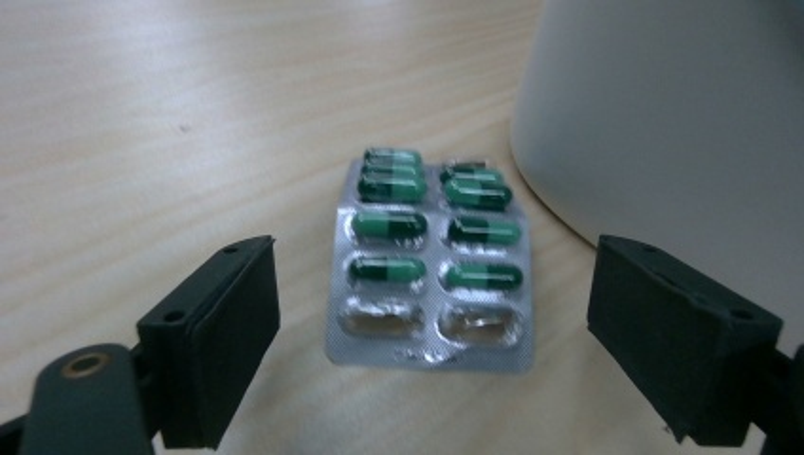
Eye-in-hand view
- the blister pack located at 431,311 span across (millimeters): 56
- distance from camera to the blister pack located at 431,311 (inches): 5
